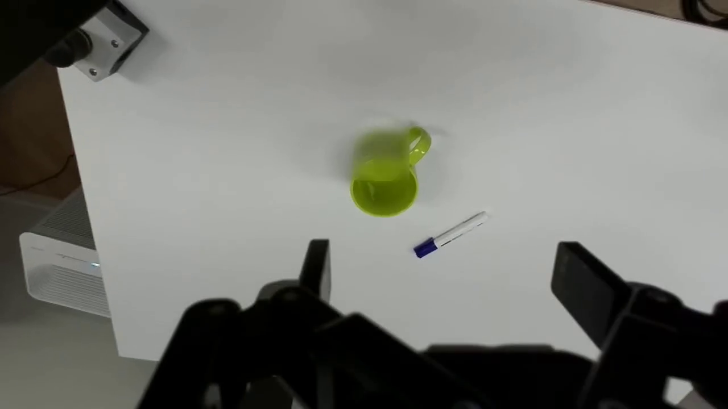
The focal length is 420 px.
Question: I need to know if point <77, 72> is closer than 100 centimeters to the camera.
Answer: Yes

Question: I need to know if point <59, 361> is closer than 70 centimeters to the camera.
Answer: No

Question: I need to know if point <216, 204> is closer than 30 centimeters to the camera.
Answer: No

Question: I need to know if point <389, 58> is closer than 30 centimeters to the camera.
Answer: No

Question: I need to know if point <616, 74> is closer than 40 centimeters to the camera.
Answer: No

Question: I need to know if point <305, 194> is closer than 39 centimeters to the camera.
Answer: No

